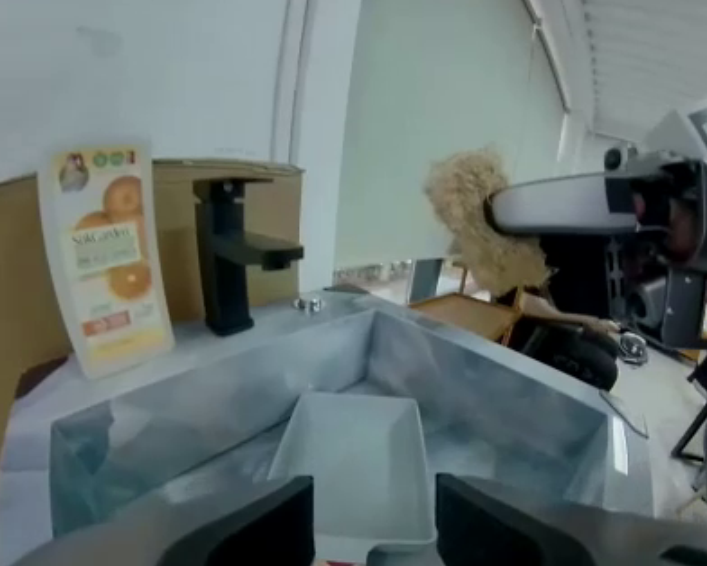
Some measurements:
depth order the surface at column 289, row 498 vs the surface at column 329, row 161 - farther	the surface at column 329, row 161
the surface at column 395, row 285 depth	145 cm
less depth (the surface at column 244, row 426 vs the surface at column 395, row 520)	the surface at column 395, row 520
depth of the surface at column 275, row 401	32 cm
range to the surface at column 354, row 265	91 cm
